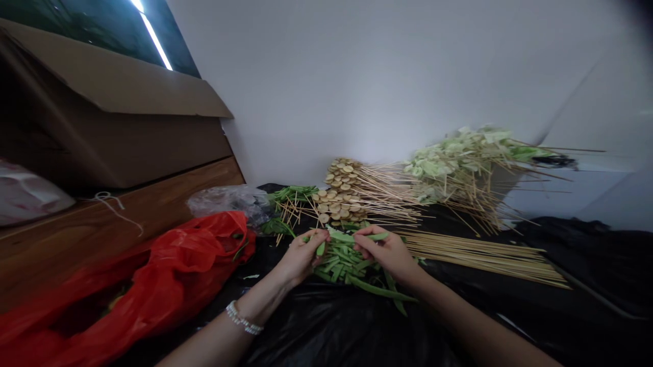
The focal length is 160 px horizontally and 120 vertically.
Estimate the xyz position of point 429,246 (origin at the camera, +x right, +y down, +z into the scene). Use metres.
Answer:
(0.235, 0.195, 0.384)

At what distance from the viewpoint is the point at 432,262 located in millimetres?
343

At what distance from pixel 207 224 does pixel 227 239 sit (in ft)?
0.208

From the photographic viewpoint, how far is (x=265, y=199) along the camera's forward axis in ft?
1.695

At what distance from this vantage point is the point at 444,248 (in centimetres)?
37.7

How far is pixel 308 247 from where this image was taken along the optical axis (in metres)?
0.269

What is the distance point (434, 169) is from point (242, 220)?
60.4 cm

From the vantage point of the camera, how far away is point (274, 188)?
0.706m

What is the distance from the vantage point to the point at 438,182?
55.9 cm

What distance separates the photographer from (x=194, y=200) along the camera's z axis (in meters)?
0.428

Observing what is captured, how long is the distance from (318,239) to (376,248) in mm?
100

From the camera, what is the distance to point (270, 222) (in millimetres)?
461

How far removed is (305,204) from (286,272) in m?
0.337

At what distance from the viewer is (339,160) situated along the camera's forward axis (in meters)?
0.538

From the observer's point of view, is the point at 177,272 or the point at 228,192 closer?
the point at 177,272

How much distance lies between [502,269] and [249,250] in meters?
0.528

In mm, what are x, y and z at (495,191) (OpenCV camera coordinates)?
(473, 22, 459)

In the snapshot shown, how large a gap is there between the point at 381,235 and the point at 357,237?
41mm

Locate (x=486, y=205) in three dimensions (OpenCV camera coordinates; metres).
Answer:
(0.416, 0.071, 0.429)
